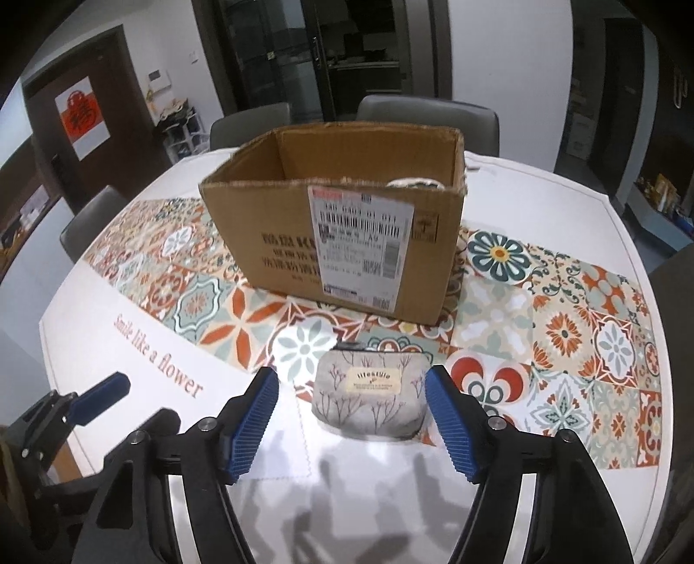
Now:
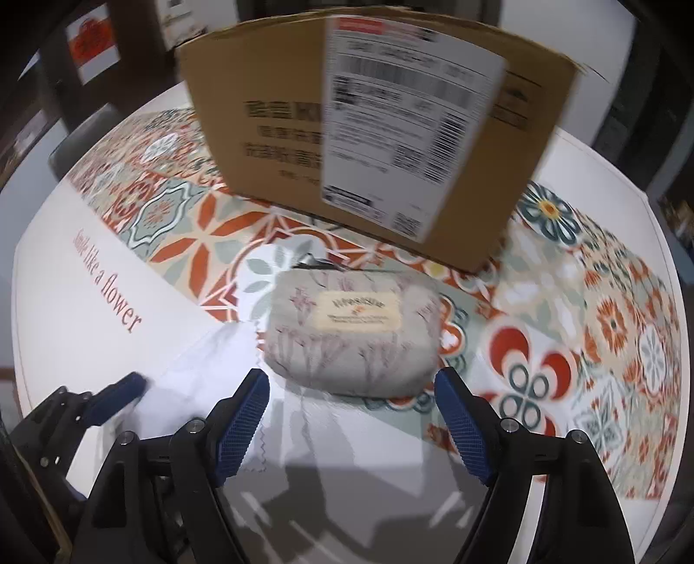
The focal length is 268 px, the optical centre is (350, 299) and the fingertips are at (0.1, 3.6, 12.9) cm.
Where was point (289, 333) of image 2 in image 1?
[328, 395]
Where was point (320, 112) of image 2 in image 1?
[313, 243]
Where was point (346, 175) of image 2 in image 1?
[336, 278]
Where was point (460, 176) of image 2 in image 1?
[405, 273]
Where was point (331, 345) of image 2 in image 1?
[354, 403]
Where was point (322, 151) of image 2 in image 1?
[318, 265]
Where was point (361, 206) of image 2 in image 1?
[350, 295]
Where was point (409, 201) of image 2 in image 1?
[379, 290]
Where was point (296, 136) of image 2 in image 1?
[299, 256]
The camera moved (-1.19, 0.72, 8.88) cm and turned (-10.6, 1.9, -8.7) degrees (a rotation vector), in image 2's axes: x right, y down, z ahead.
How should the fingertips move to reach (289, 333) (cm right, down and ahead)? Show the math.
Same point in image 1: (328, 395)
Lens distortion: too large to triangulate
Estimated depth ≈ 13.2 cm
Right of the camera ≈ -3.1 cm
Down from the camera ≈ 1.8 cm
Offset = (right, down, depth) - fingertips = (-3.1, 1.8, 13.2) - (0.1, 3.6, 12.9) = (-3.2, -1.8, 0.3) cm
Would closing now pinch that exact spot? maybe
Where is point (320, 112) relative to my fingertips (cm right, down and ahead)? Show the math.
Same point in image 1: (313, 243)
Lens distortion: too large to triangulate
Estimated depth ≈ 11.2 cm
Right of the camera ≈ -1.6 cm
Down from the camera ≈ -9.5 cm
Offset = (right, down, depth) - fingertips = (-1.6, -9.5, 11.2) - (0.1, 3.6, 12.9) = (-1.7, -13.1, -1.7) cm
Would closing now pinch that exact spot? no
